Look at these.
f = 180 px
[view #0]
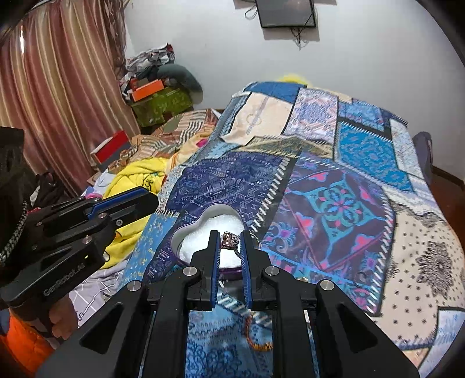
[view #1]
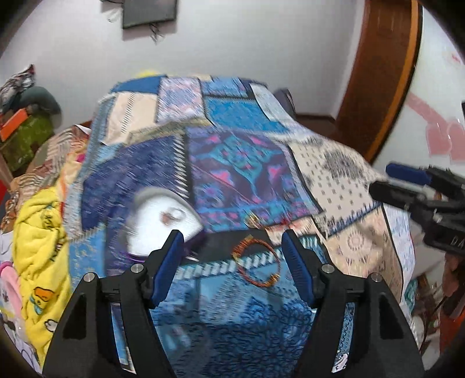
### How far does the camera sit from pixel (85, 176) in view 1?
About 25.3 centimetres

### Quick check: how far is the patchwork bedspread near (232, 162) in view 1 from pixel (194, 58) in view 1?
About 128.5 centimetres

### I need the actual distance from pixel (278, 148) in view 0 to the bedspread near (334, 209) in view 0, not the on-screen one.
About 18.9 centimetres

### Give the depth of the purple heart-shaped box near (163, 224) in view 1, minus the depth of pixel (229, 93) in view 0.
-126.0 centimetres

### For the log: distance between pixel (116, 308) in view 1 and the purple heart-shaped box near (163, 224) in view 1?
About 12.6 centimetres

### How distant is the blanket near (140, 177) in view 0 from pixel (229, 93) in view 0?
About 131.7 centimetres

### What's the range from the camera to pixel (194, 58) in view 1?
About 109.9 centimetres

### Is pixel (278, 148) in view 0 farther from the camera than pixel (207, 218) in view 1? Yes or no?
Yes

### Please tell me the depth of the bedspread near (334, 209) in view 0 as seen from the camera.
About 22.2 centimetres

